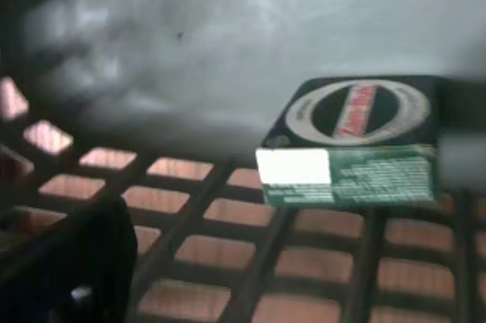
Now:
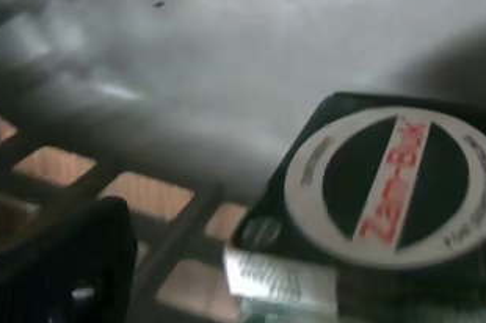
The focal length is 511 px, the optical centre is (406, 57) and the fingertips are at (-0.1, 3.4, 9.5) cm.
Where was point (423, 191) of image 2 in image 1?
[373, 113]
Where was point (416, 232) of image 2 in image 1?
[370, 129]
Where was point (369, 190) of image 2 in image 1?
[339, 117]
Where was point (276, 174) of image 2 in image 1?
[279, 119]
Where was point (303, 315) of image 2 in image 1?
[308, 183]
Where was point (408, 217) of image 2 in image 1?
[363, 120]
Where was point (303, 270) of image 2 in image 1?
[306, 151]
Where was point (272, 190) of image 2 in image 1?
[278, 125]
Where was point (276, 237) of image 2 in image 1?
[288, 142]
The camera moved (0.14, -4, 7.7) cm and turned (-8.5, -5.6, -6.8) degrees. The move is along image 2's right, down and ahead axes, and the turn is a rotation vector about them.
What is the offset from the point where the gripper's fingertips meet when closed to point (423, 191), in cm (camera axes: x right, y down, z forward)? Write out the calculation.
In image 1: (373, 113)
Lens distortion: small
Without the rotation = (373, 113) rotated by (8.5, 5.6, 6.8) degrees = (421, 36)
Disparity in y = 36 - 191 = -155 px
Pixels from centre = 36 - 57 = -21 px
Depth = (focal length * move down - pixels from centre * move ahead) / disparity = (511 * (-4) - (-21) * 7.7) / (-155) = (-2044 - (-161.7)) / (-155) = -1882.3 / (-155) = 12.1 cm
Right of the camera = (x - centre x) * depth / focal length = (423 - 406) * 12.1 / 511 = 0.4 cm
Down from the camera = (y - centre y) * depth / focal length = (191 - 57) * 12.1 / 511 = 3.2 cm
From the fingertips = (right, down, depth) - fingertips = (0.4, 3.2, 12.1) - (-0.1, 3.4, 9.5) = (0.5, -0.2, 2.6) cm
Between the fingers? no
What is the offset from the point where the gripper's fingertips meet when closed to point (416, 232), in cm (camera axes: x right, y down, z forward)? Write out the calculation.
In image 1: (370, 129)
Lens distortion: small
Without the rotation = (370, 129) rotated by (8.5, 5.6, 6.8) degrees = (416, 51)
Disparity in y = 51 - 232 = -181 px
Pixels from centre = 51 - 57 = -6 px
Depth = (focal length * move down - pixels from centre * move ahead) / disparity = (511 * (-4) - (-6) * 7.7) / (-181) = (-2044 - (-46.2)) / (-181) = -1997.8 / (-181) = 11.0 cm
Right of the camera = (x - centre x) * depth / focal length = (416 - 406) * 11.0 / 511 = 0.2 cm
Down from the camera = (y - centre y) * depth / focal length = (232 - 57) * 11.0 / 511 = 3.8 cm
From the fingertips = (right, down, depth) - fingertips = (0.2, 3.8, 11.0) - (-0.1, 3.4, 9.5) = (0.3, 0.4, 1.5) cm
Between the fingers? maybe
